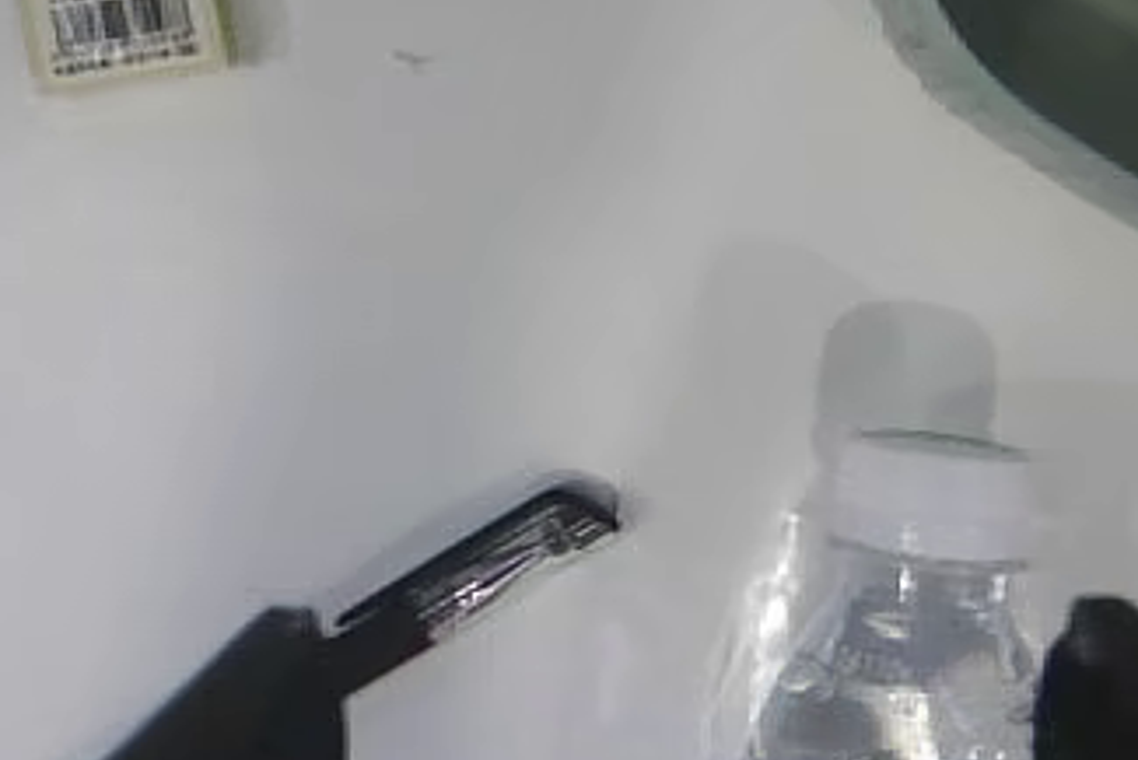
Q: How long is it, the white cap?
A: Approximately 3.3 cm
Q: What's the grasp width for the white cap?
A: Approximately 1.9 cm
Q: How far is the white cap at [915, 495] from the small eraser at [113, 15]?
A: Approximately 15.6 cm
